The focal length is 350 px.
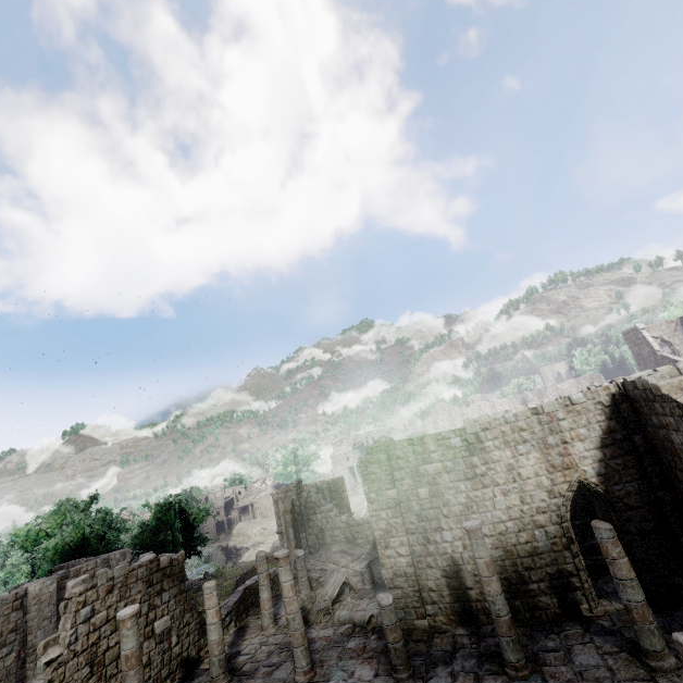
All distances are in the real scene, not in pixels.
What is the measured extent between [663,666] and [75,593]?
17.4 meters

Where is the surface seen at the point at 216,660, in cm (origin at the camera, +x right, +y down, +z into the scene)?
(-457, 1179, 1275)

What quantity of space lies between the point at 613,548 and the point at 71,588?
56.5 ft

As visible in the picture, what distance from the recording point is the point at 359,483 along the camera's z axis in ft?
234

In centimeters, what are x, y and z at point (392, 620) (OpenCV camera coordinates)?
(163, 900, 1114)

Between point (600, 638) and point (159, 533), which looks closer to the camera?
point (600, 638)

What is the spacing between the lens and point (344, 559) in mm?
22334

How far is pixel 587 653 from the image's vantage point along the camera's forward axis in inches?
393

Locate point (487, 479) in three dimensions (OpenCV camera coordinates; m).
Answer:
(5.74, 5.45, 13.62)

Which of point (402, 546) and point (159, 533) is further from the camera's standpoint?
point (159, 533)

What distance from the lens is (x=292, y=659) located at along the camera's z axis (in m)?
13.3

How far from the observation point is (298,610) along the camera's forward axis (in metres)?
12.3

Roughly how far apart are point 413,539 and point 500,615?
430cm

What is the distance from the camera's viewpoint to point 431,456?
14.5 m

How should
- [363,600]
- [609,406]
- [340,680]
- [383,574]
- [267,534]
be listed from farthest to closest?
[267,534], [363,600], [383,574], [609,406], [340,680]

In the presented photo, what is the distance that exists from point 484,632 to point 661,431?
9.02 meters

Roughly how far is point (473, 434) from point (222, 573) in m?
35.3

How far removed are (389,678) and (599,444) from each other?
10550 millimetres

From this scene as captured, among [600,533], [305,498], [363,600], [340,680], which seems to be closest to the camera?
[600,533]

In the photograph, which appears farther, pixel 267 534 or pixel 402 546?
pixel 267 534

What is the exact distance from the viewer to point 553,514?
41.6ft

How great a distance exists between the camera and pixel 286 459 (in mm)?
75090

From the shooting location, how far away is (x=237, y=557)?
197 ft
